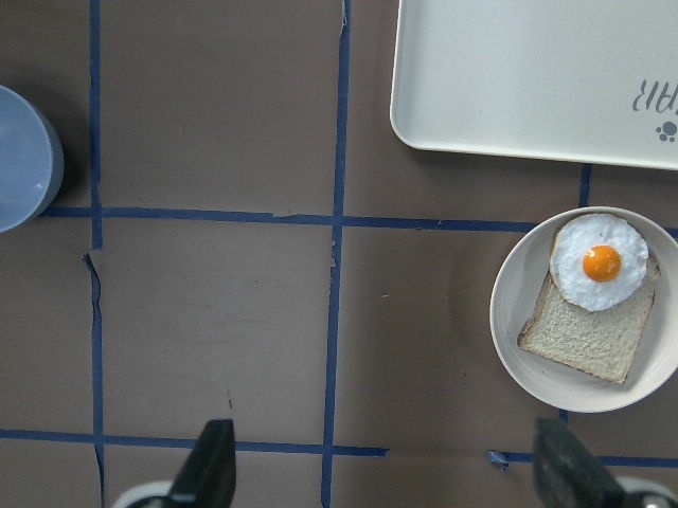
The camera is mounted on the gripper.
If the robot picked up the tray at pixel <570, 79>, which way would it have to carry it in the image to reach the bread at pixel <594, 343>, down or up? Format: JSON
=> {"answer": "down"}
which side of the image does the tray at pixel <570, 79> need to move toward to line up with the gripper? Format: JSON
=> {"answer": "left"}
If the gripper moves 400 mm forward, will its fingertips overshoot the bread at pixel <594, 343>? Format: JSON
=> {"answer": true}
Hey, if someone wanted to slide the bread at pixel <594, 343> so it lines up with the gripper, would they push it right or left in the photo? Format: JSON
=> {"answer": "left"}
